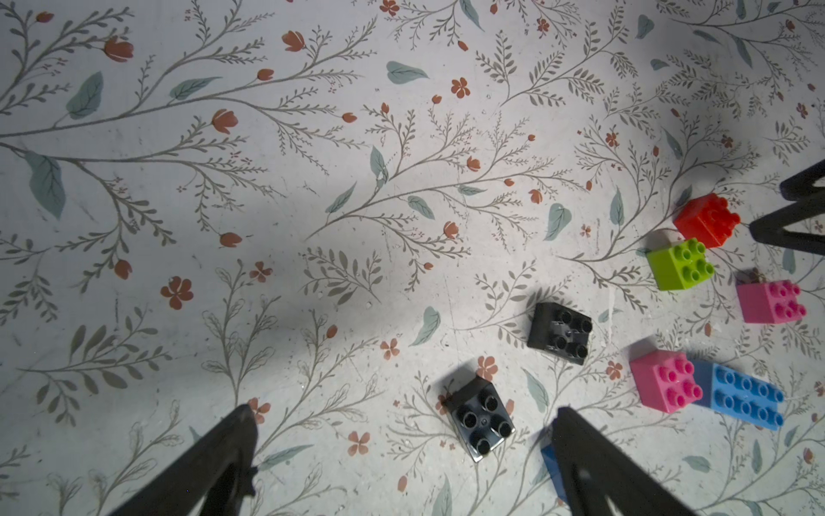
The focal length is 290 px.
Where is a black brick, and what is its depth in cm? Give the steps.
Pixel: (483, 418)
Opposite edges: (456, 428), (503, 406)
Span in pixels = sqrt((503 - 456)^2 + (428 - 406)^2) = 52 px
True span ≈ 3.1 cm
Depth = focal length * true span / span in pixels = 290 * 3.1 / 52 = 17.3 cm
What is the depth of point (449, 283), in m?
0.203
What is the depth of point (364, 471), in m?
0.173
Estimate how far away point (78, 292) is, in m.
0.158
